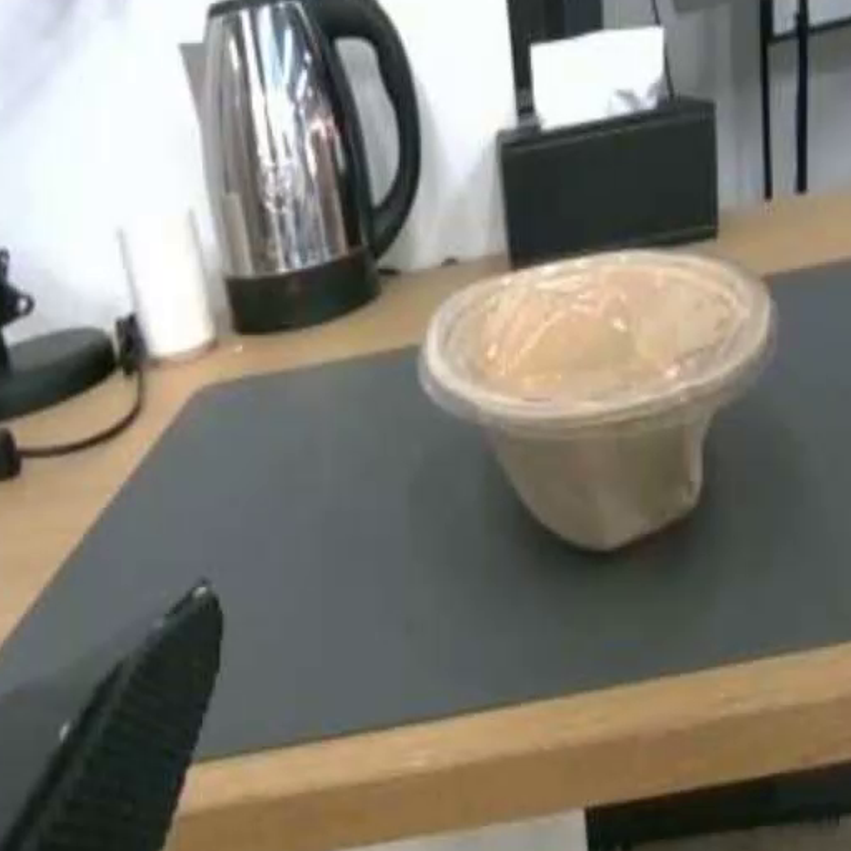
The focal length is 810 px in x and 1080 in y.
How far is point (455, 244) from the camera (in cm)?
86.6
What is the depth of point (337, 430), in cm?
51.3
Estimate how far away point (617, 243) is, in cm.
75.3
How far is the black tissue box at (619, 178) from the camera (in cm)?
73.8
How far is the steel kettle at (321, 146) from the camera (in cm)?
74.2
